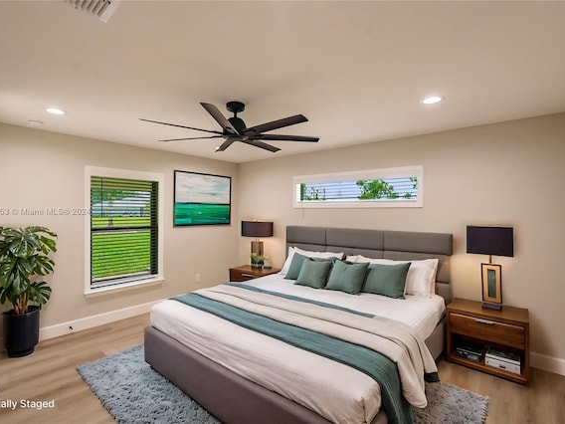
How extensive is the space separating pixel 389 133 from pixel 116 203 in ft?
12.7

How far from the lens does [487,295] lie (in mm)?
3173

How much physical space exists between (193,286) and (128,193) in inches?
74.0

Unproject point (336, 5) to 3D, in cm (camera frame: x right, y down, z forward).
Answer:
(26, -98, 145)

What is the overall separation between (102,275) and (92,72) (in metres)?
3.07

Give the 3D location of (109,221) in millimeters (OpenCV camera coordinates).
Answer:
(-2446, 135, 4281)

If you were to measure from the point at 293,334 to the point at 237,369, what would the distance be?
0.46 m

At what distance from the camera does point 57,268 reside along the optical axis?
147 inches

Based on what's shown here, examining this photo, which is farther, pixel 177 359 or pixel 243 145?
pixel 243 145

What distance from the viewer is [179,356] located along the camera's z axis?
255cm

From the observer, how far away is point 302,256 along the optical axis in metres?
4.23

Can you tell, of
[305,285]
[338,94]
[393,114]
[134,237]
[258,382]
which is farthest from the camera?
[134,237]

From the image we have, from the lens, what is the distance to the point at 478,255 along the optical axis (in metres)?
3.41

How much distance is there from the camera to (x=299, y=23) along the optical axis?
5.21 feet

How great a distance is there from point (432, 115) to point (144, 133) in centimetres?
332

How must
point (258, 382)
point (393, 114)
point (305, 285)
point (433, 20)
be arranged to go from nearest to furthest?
point (433, 20), point (258, 382), point (393, 114), point (305, 285)

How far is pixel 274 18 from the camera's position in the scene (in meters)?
1.55

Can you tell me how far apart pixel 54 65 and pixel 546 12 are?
2897 millimetres

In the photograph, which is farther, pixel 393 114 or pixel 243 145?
pixel 243 145

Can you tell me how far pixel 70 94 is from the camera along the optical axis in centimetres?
254

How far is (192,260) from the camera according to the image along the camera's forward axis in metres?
5.20

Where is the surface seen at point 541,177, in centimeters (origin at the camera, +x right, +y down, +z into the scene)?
(260, -34, 305)

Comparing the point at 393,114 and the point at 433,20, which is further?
the point at 393,114
